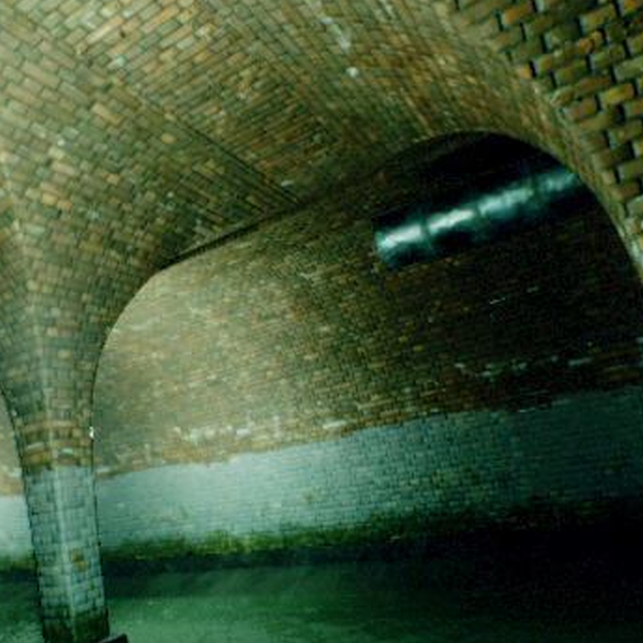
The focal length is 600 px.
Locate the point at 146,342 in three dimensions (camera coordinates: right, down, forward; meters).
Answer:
(-3.02, 0.38, 9.86)

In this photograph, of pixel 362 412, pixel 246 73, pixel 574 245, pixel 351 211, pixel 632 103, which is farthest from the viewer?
pixel 362 412

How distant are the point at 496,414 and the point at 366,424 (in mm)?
1807

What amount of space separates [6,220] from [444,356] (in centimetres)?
603

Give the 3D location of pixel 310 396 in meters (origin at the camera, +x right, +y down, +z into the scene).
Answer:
(-0.23, 1.22, 9.44)

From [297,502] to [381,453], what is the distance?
1612 millimetres

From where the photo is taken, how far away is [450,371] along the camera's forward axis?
8.65 meters

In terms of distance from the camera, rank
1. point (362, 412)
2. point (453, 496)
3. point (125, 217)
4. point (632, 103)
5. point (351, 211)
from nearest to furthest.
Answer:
point (632, 103), point (125, 217), point (351, 211), point (453, 496), point (362, 412)

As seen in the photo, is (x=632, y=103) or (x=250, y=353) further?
(x=250, y=353)

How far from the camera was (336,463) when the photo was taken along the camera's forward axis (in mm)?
9179

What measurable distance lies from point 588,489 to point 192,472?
6049 millimetres

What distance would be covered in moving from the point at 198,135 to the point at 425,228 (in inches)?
98.0

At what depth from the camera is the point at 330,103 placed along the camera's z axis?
16.9 ft

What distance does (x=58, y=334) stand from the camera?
204 inches

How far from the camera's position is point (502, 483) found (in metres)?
8.23

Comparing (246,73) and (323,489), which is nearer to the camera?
(246,73)

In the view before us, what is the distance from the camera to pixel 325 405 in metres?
9.34

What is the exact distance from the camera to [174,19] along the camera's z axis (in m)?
3.90

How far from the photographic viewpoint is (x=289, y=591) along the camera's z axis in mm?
8389

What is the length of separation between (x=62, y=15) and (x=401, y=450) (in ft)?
22.8

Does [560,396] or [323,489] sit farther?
[323,489]

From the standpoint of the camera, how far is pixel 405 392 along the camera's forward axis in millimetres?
8879

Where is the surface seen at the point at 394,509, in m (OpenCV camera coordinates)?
(1.01, 2.78, 8.74)
